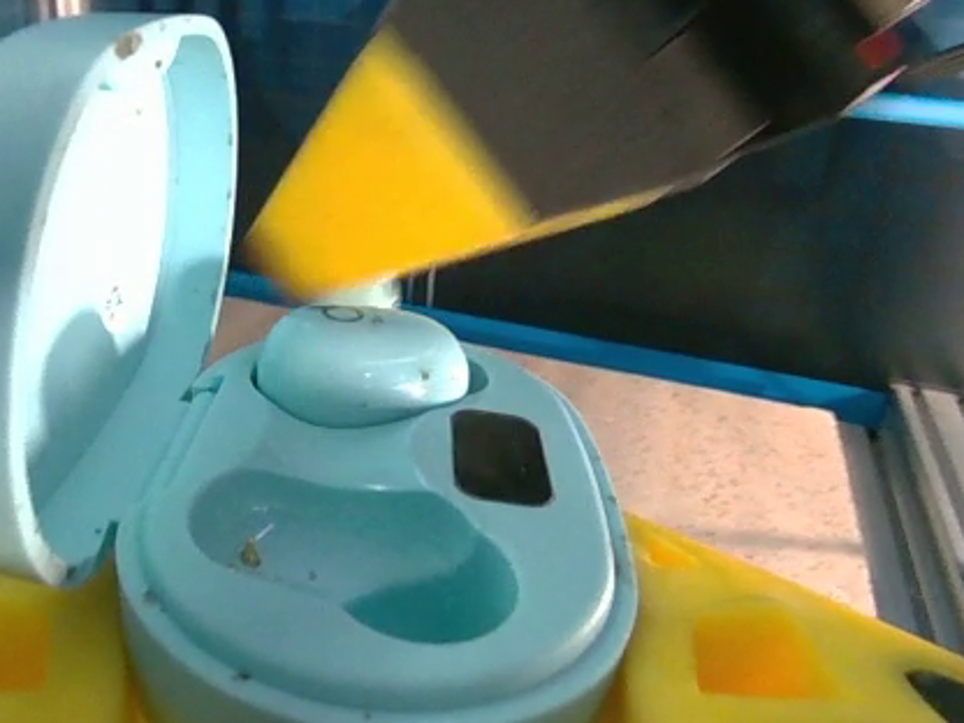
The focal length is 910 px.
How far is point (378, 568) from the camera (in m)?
0.07
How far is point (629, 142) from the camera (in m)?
0.13
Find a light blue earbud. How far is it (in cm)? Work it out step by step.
Position in the image: (341, 367)
Endpoints: (256, 366), (466, 366)
Apparent size = 466 - 256 = 210 px
Physical size ≈ 2.1 cm
Distance = focal length × physical size / apparent size = 910 × 2.1 / 210 = 9.1 cm
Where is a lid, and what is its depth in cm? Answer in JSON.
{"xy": [5, 334], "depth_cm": 5.3}
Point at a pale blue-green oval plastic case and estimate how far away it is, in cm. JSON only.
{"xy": [355, 517], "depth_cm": 7.3}
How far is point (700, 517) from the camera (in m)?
0.52
